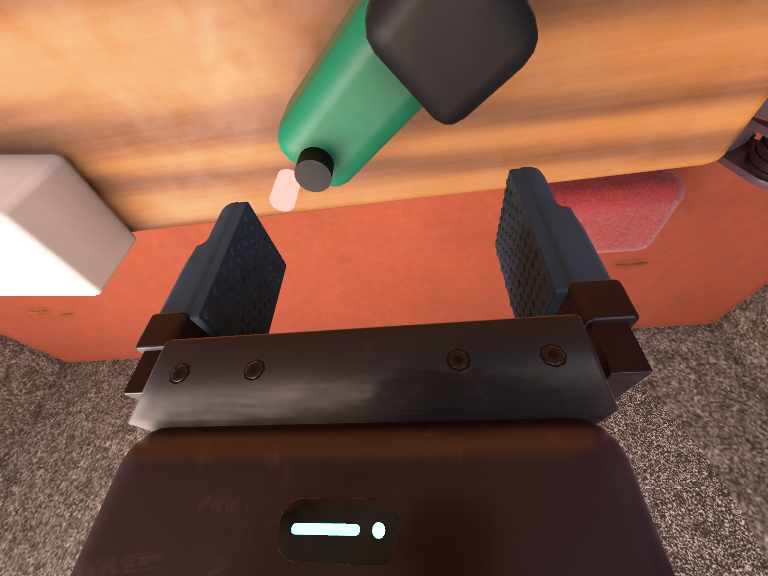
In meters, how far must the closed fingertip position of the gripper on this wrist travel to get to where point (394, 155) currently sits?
0.126

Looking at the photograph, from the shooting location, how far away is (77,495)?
6.267 ft

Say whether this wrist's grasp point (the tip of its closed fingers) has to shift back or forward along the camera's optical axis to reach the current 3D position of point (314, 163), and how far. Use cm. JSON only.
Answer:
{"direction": "forward", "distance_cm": 3.5}

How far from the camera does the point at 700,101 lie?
20.1 centimetres

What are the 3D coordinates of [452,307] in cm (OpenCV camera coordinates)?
(39.5, 11.3, 182.2)

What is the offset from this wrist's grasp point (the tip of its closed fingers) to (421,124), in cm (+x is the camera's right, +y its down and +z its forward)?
(2.7, -8.5, 8.5)

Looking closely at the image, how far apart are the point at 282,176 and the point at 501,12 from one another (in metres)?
0.150

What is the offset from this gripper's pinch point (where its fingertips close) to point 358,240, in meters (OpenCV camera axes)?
(-0.111, -0.184, 1.266)

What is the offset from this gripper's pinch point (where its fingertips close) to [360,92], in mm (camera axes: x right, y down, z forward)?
(-9, -66, 19)

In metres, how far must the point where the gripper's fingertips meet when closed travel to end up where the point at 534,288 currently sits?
0.064

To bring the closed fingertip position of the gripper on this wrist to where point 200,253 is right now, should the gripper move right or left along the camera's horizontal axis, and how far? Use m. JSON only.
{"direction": "left", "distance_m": 0.059}

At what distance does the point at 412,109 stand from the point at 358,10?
0.044 m

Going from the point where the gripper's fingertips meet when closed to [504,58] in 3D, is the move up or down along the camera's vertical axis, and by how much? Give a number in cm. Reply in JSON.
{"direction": "up", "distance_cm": 5.2}

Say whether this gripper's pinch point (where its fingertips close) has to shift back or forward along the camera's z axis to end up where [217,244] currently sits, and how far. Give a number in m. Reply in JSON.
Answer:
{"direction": "back", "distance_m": 0.023}

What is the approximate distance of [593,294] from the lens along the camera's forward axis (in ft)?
0.238

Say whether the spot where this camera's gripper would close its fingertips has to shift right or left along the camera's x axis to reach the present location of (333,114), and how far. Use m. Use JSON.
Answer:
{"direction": "left", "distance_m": 0.023}

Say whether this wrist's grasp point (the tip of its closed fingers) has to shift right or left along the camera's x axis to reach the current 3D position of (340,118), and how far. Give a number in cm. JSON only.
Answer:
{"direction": "left", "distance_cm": 2.0}

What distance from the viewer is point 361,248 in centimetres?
143.6

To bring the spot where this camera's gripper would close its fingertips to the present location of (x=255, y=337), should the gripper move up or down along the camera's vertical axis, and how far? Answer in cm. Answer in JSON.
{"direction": "down", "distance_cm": 3.7}

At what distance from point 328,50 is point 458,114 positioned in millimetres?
73
